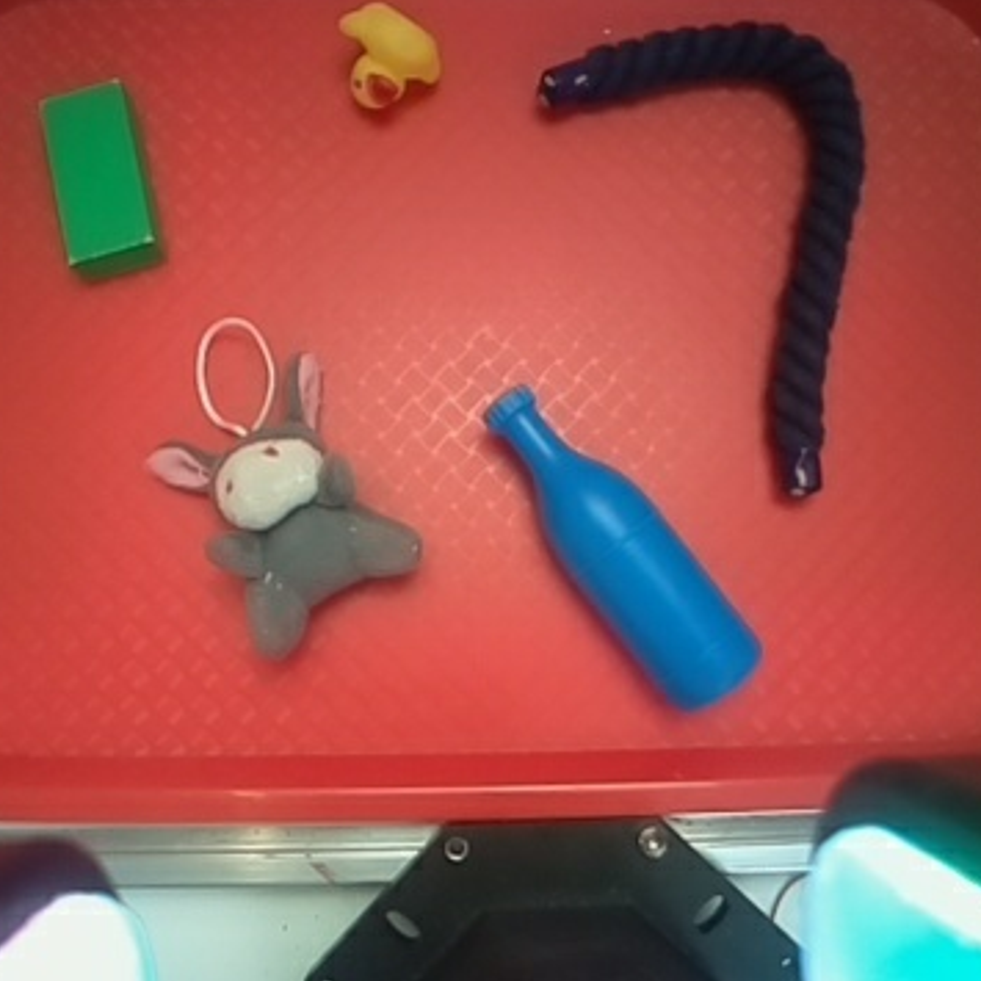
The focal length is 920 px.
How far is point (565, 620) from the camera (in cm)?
29.7
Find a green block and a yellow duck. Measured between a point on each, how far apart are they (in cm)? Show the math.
Green block: pixel (95, 178), depth ≈ 29.7 cm
Yellow duck: pixel (388, 56), depth ≈ 29.8 cm
Difference across the image ≈ 10.6 cm
Depth difference = 29.8 − 29.7 = 0.1 cm
Total distance = √(difference across the image² + depth difference²) = √(10.6² + 0.1²) = 10.6 cm
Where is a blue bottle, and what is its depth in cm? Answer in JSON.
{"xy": [625, 556], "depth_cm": 28.0}
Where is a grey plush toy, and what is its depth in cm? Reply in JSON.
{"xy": [291, 523], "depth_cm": 28.5}
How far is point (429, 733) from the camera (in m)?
0.29
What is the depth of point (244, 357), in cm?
30.0
